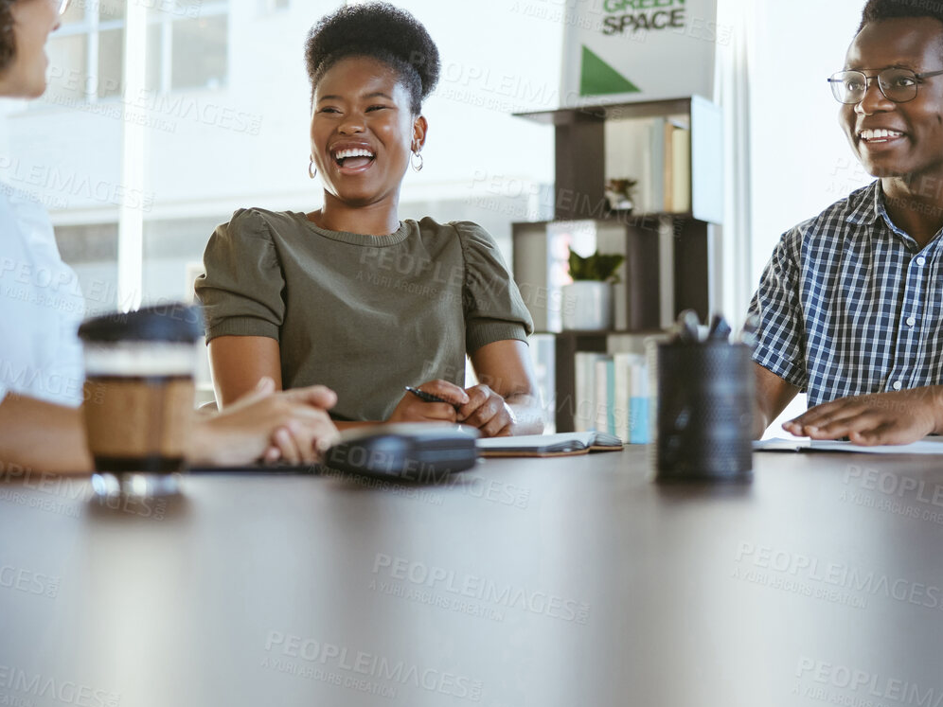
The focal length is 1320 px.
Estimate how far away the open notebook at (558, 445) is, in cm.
147.4
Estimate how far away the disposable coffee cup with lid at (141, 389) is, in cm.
92.9
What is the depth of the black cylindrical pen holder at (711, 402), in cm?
105.9
